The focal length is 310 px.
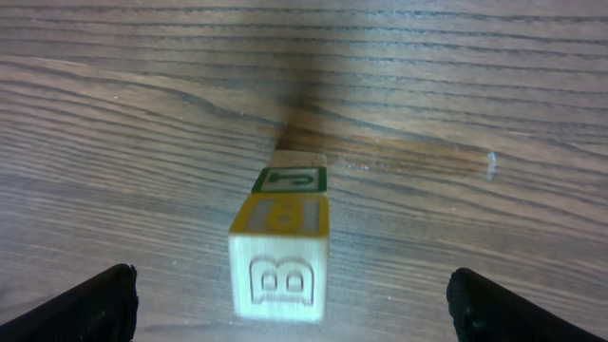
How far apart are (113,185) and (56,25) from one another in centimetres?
9.0

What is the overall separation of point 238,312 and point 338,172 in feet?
0.323

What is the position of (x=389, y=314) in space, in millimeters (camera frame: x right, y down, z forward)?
(59, 97, 205)

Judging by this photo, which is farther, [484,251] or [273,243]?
[484,251]

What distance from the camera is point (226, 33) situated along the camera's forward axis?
0.506 ft

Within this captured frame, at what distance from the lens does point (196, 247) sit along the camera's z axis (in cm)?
19.8

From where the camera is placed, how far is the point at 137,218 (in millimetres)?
194

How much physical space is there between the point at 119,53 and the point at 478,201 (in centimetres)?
21.3

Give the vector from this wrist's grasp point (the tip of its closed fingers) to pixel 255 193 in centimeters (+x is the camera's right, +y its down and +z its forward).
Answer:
(-1.7, -2.6, 2.0)

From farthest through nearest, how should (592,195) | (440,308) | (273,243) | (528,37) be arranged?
(440,308), (592,195), (528,37), (273,243)

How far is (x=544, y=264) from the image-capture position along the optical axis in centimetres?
18.4

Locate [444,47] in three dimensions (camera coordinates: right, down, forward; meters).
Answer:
(0.070, -0.059, 0.150)

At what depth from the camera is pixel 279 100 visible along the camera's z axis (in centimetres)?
16.3

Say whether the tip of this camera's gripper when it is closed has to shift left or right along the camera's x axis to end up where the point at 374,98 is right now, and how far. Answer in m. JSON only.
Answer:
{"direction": "right", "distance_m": 0.038}

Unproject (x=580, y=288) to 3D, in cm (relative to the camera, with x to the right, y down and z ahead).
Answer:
(17.2, 7.3, 18.8)

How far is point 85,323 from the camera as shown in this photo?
2.63 inches

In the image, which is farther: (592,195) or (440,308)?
(440,308)

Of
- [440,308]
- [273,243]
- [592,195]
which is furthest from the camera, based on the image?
[440,308]

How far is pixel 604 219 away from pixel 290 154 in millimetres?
181

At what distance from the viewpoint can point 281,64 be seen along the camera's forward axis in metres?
0.157

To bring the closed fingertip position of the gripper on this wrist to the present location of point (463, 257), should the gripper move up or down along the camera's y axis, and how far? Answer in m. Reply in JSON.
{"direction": "down", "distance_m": 0.019}

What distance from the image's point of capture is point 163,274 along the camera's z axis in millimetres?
207

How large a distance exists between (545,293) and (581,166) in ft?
0.274

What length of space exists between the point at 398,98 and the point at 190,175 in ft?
0.408

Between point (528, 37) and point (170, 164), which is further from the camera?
point (170, 164)

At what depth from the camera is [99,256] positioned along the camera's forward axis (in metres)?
0.206

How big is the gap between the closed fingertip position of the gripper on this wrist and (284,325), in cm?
14.1
